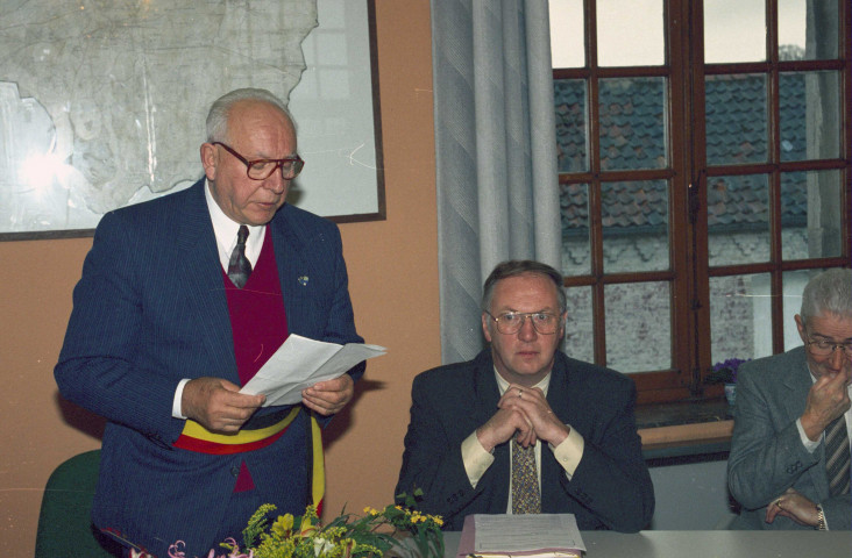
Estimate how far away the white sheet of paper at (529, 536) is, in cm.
179.3
